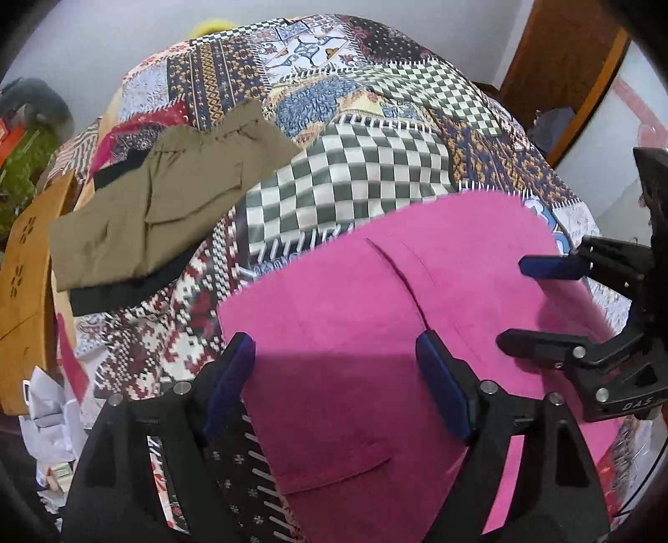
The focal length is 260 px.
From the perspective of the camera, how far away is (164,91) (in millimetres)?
316

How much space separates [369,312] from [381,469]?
0.073m

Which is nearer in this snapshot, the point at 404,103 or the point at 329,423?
the point at 329,423

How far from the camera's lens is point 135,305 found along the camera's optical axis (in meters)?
0.197

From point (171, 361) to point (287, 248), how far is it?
11.9 centimetres

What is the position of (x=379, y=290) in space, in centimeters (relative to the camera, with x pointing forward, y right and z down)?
(12.9, 2.2, 1.1)

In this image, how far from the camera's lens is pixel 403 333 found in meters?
0.114

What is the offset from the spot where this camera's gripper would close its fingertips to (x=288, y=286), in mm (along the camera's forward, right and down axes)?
(5, -25, -25)

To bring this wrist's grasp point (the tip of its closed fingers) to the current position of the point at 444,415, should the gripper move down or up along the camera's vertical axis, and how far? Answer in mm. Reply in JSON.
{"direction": "down", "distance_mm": 17}

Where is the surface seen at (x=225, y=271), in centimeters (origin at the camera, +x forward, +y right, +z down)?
(17.7, -8.1, 0.2)

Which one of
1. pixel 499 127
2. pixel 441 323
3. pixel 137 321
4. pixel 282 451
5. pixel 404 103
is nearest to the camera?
pixel 282 451

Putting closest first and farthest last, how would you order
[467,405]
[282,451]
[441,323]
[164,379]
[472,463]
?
[472,463], [467,405], [282,451], [441,323], [164,379]

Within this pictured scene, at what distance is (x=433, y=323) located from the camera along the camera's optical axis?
11.7cm

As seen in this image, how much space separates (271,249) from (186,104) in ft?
1.259

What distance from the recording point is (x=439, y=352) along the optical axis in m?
0.090

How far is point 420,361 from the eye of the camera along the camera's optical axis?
103 mm

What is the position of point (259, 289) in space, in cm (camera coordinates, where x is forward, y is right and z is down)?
(13.8, -4.2, 1.1)

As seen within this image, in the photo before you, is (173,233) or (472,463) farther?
(173,233)

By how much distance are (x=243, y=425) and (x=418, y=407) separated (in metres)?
0.088

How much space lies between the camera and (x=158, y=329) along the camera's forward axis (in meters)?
0.212

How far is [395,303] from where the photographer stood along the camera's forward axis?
0.124m

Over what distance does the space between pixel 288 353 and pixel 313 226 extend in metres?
0.101

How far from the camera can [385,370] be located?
104 millimetres

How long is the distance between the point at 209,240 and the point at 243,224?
0.097 feet

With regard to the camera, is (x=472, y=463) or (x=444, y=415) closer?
(x=472, y=463)

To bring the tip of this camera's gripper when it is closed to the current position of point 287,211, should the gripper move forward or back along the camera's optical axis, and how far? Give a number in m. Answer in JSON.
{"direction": "forward", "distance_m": 0.057}

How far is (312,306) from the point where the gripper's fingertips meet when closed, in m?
0.020
